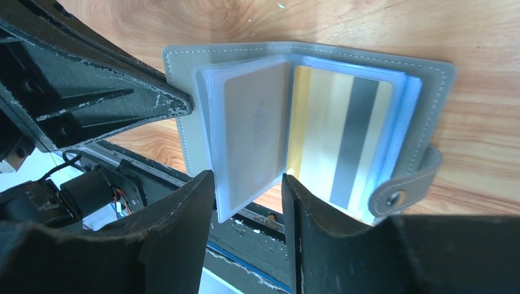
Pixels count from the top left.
Relative to my fingers, the card holder at column 432, row 92 is on my right.
The left/right displacement of the gold credit card at column 319, row 128 relative to the tool tip is 43 mm to the right.
